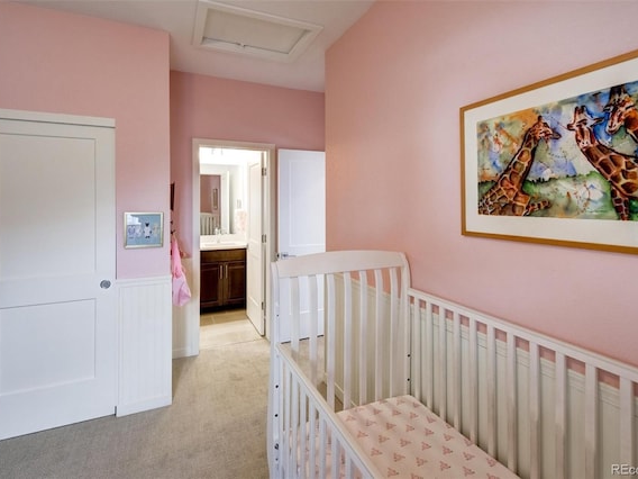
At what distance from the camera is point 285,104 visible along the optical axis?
366 cm

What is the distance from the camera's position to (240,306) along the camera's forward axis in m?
4.85

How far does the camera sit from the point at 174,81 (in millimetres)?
3234

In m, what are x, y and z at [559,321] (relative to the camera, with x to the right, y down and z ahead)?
(0.83, 0.28, 1.17)

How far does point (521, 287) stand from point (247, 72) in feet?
9.81

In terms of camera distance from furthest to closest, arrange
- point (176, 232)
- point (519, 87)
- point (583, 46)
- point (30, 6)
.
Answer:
point (176, 232), point (30, 6), point (519, 87), point (583, 46)

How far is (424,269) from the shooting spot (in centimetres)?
177

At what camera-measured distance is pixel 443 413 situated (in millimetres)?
1580

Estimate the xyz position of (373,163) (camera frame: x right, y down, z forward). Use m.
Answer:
(0.35, -0.48, 2.19)

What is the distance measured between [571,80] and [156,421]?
9.35ft

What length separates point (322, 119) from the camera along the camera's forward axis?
151 inches

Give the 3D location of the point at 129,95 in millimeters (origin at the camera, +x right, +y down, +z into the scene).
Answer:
(-1310, -1000, 2401)

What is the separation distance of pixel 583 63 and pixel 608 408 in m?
1.08

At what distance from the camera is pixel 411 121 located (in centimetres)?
184

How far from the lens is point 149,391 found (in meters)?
2.48

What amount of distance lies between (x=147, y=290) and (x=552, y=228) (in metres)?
2.45

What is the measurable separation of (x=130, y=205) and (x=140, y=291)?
0.61 meters

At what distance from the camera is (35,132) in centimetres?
220

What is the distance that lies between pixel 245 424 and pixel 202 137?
2521 mm

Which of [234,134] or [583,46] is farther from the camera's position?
[234,134]

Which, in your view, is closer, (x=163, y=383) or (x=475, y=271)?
(x=475, y=271)

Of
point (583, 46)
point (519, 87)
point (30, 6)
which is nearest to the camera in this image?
point (583, 46)

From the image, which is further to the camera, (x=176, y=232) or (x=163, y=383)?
(x=176, y=232)
